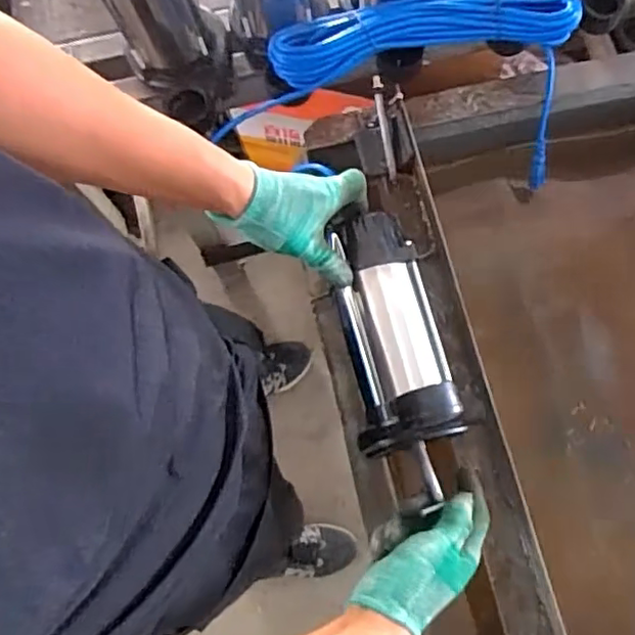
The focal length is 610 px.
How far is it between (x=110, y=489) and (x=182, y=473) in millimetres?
88

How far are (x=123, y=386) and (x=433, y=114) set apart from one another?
0.536 m

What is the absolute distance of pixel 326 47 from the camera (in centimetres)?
67.7

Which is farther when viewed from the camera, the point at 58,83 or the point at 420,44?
the point at 420,44

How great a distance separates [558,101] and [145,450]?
635 millimetres

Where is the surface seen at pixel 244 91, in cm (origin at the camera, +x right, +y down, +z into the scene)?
(-8.1, -27.6, 77.6)

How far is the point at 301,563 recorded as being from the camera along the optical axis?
48.94 inches

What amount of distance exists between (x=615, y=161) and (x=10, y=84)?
2.505 feet

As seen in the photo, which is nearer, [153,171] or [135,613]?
[135,613]

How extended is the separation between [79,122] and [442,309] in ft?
1.239

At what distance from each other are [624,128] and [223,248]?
774 mm

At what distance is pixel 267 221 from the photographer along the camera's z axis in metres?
0.526

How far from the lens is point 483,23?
2.235ft

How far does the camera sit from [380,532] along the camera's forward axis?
527mm

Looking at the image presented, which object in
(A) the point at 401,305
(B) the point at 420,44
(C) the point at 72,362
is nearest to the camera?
(C) the point at 72,362

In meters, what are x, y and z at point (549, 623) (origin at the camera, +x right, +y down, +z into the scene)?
(0.229, 0.299, 0.559)

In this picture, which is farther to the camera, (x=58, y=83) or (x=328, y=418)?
(x=328, y=418)

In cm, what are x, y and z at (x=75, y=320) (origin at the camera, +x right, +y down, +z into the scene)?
(-11.7, 0.2, 32.4)

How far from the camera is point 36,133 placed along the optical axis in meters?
0.453

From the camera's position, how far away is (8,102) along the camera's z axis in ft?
1.437

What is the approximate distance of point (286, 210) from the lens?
1.736ft

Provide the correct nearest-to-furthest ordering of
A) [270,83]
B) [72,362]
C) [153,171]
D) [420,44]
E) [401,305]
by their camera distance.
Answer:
[72,362], [153,171], [401,305], [420,44], [270,83]

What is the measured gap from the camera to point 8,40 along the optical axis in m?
0.422
